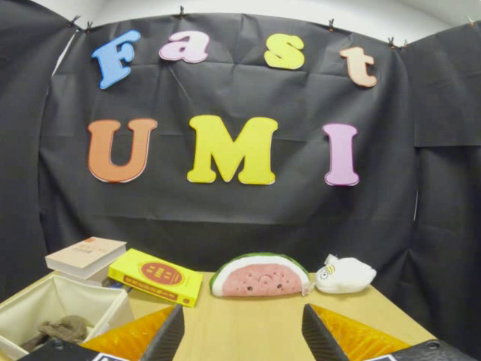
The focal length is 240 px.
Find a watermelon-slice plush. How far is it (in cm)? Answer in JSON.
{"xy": [261, 273], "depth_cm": 65.5}
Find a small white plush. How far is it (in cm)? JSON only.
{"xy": [347, 275], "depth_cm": 65.1}
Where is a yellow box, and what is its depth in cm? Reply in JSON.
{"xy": [144, 272], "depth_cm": 61.6}
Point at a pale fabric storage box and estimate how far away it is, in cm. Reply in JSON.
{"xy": [81, 298], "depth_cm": 34.9}
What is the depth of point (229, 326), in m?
0.509
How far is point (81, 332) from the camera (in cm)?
32.0
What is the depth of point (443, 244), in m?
0.770
